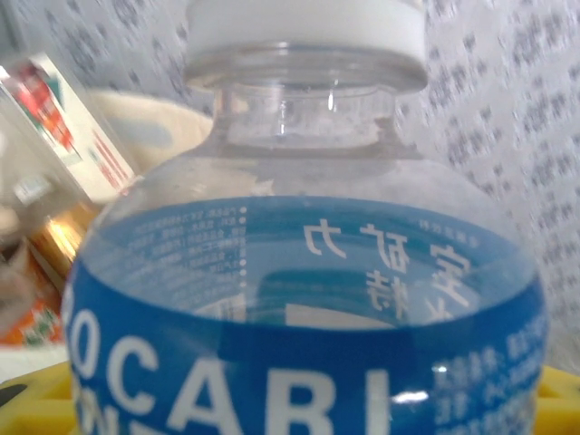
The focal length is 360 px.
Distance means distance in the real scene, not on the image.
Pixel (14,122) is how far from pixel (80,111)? 0.075 m
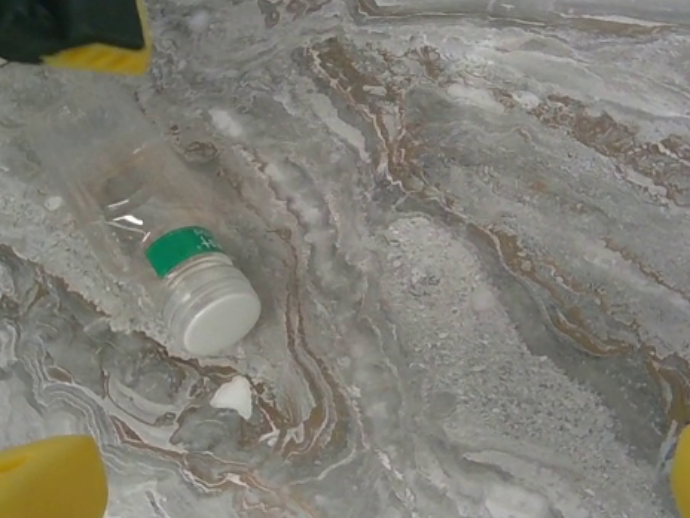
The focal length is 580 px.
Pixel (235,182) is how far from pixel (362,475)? 0.181 m
